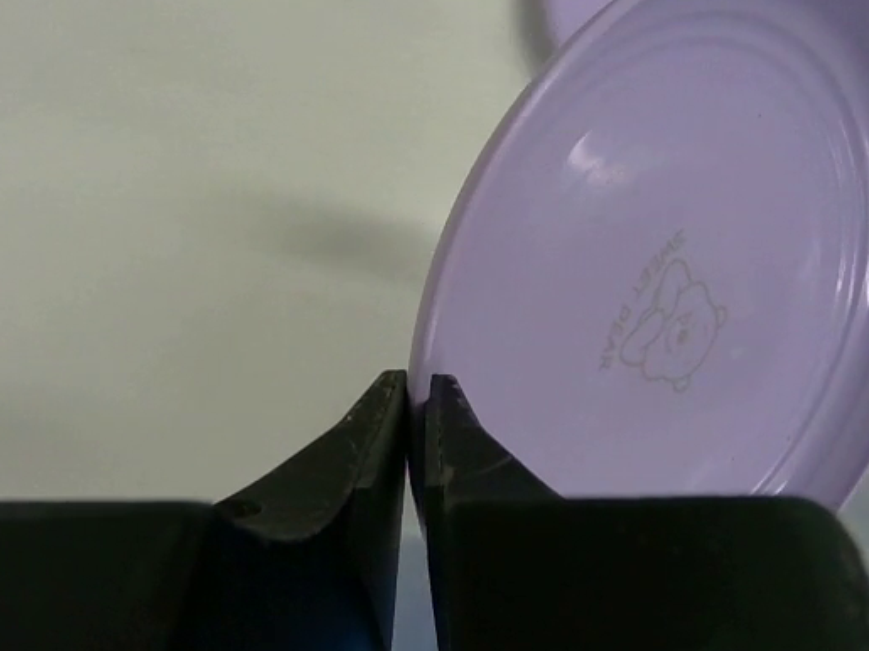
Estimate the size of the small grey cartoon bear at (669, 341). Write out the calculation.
Real span ≈ 3.2 cm
Endpoints: (648, 380), (701, 284)
Span in pixels = √((701 − 648)² + (380 − 284)²) = 110 px
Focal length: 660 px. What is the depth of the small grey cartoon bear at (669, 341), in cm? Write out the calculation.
Depth = focal length × real span ÷ span in pixels = 660 × 3.2 ÷ 110 = 19.2 cm
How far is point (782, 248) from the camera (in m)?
0.197
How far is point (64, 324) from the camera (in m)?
0.358
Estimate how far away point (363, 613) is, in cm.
7.1
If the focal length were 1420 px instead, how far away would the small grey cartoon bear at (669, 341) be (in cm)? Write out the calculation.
Depth = focal length × real span ÷ span in pixels = 1420 × 3.2 ÷ 110 = 41.3 cm
